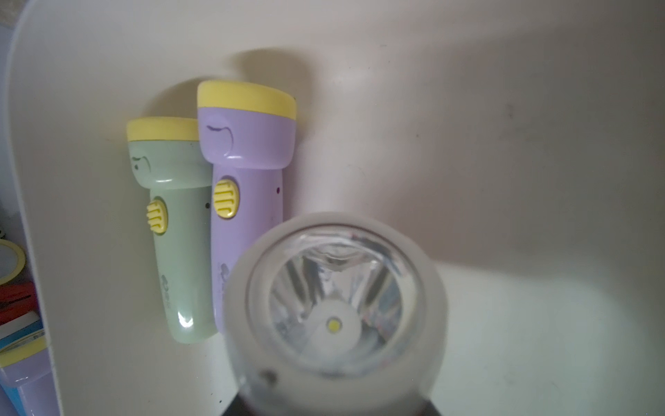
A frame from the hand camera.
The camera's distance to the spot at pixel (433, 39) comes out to 11 centimetres.
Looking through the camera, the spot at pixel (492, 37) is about 10 centimetres away.
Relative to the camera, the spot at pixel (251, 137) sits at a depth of 10 centimetres.
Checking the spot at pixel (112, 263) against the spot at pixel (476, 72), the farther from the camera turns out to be the spot at pixel (112, 263).
